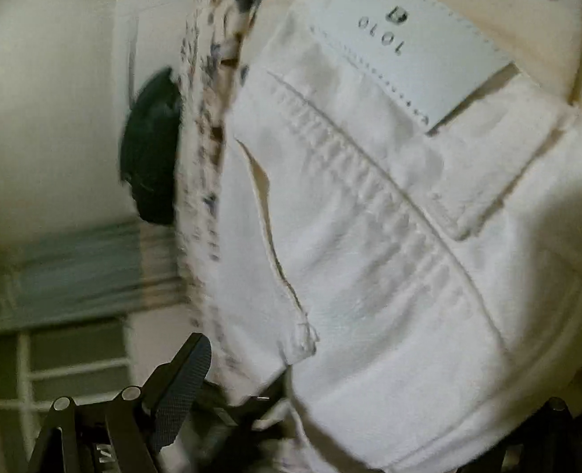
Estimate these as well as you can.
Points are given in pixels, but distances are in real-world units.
Length of the straight line joining the point at (x=112, y=342) and the point at (x=142, y=250)? No need to be exact. Tell me briefly.
Answer:
Straight line: 1.0 meters.
Estimate depth: the point at (x=142, y=250). No need to be exact. Answer in a sentence.
Answer:
It's roughly 2.5 meters from the lens.
Say which is nearer to the lens: the point at (x=112, y=342) or the point at (x=134, y=64). Tell me briefly.
Answer:
the point at (x=134, y=64)
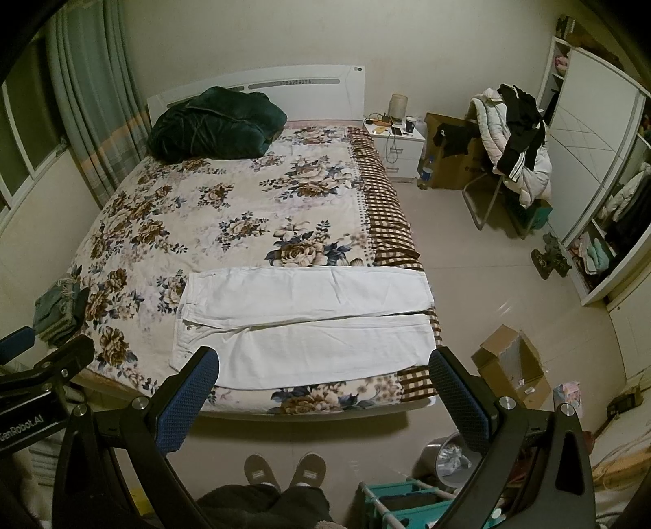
Length of the straight line joining the point at (x=434, y=251) and the point at (x=522, y=227)? No need to be exact. Tell me briefly.
Answer:
Straight line: 1.0 meters.
Estimate depth: the point at (x=365, y=75). No need to be exact. Answer in a sentence.
Answer:
It's roughly 1.5 meters from the lens.
Say which is nearer to the lens: the point at (x=434, y=251) or the point at (x=150, y=219). Tell me briefly.
Answer:
the point at (x=150, y=219)
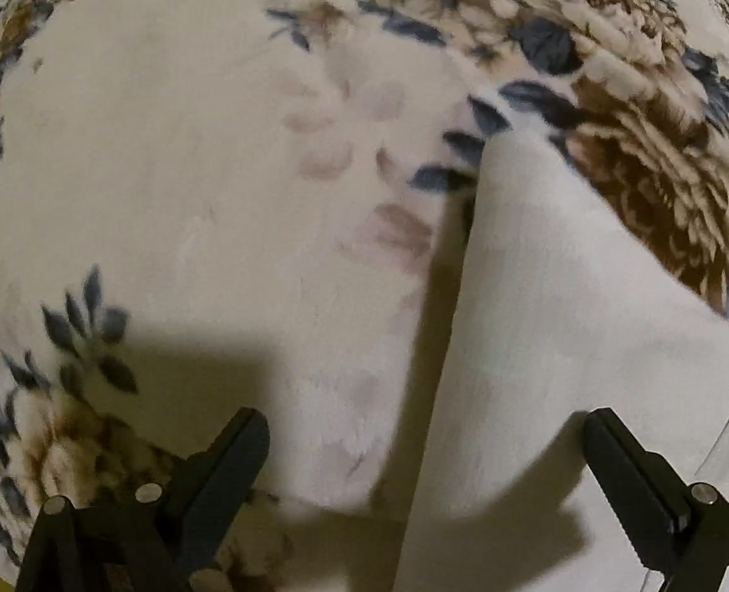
Length of the straight line joining the point at (x=239, y=87) and the point at (x=641, y=108)? No need to be exact. Tell me briefly.
Answer:
Straight line: 0.2 meters.
Say which is nearer to the lens: the point at (x=426, y=194) or the point at (x=641, y=108). Tell me briefly.
Answer:
the point at (x=426, y=194)
